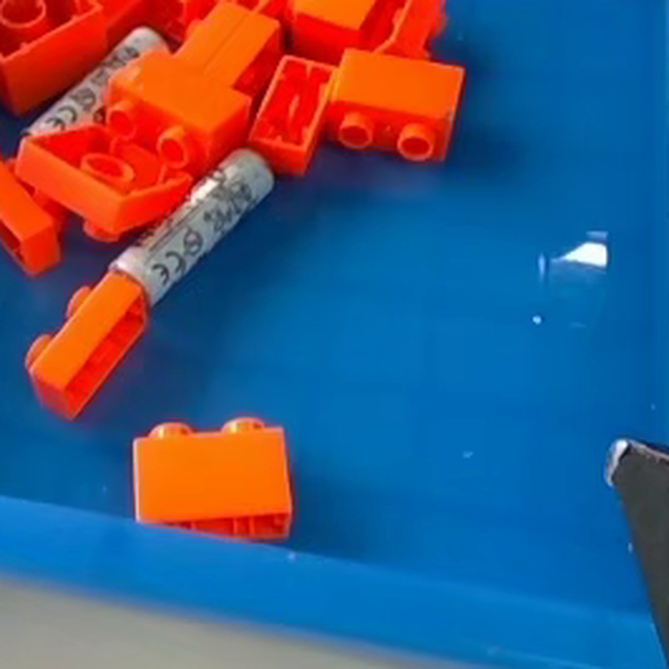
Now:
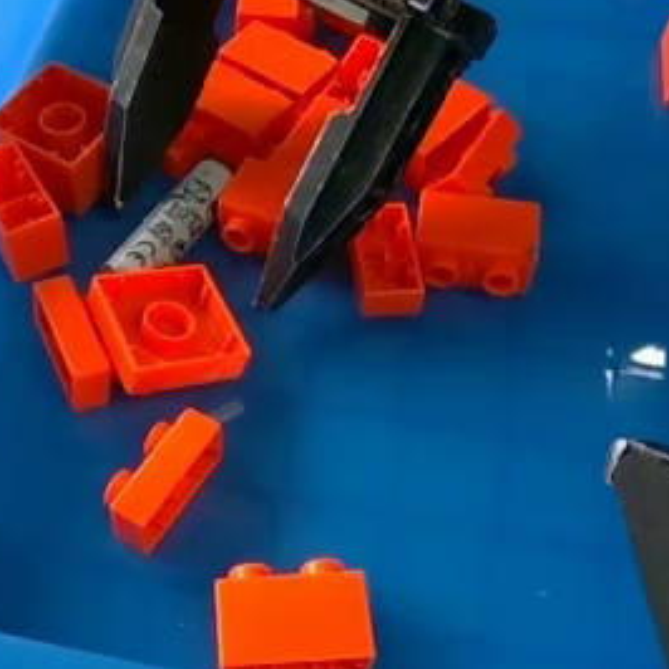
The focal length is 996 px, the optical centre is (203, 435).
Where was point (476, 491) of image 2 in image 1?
[399, 355]
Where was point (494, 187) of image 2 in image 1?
[429, 50]
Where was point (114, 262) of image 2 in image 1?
[35, 129]
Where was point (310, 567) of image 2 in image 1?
[231, 426]
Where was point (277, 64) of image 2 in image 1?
out of view
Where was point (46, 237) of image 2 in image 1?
out of view
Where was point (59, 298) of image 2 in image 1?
out of view
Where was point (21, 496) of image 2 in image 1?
out of view
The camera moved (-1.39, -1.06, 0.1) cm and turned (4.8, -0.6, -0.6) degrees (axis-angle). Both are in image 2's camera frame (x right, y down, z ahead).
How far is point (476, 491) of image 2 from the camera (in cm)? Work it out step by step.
Match in image 1: (399, 355)
Lens distortion: small
Corrected for the turn = (399, 355) rotated by (-4.8, 0.6, 0.6) degrees = (410, 441)
Disparity in x = 410 - 476 = -66 px
Pixels from centre = 410 - 203 = 207 px
Depth = (focal length * move right - pixels from centre * move ahead) / disparity = (996 * (-1.39) - 207 * 0.1) / (-66) = (-1384.44 - 20.7) / (-66) = -1405.14 / (-66) = 21.3 cm
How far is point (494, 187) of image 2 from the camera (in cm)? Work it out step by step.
Match in image 1: (429, 50)
Lens distortion: small
Corrected for the turn = (429, 50) rotated by (-4.8, 0.6, 0.6) degrees = (437, 145)
Disparity in x = 437 - 494 = -57 px
Pixels from centre = 437 - 203 = 234 px
Depth = (focal length * move right - pixels from centre * move ahead) / disparity = (996 * (-1.39) - 234 * 0.1) / (-57) = (-1384.44 - 23.4) / (-57) = -1407.84 / (-57) = 24.7 cm
